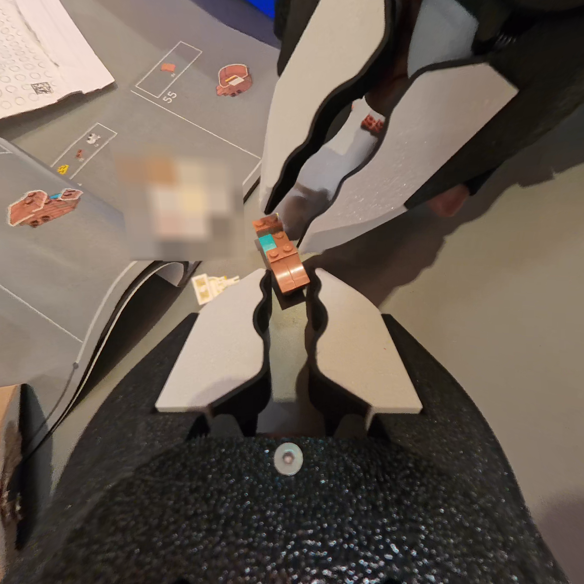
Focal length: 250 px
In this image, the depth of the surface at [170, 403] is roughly 6.3 centimetres.
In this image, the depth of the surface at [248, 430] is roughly 13.0 centimetres.
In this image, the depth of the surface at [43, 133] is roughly 17.3 centimetres.
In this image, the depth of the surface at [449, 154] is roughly 8.2 centimetres.
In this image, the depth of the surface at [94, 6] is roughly 20.7 centimetres.
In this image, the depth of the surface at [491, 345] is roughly 14.3 centimetres.
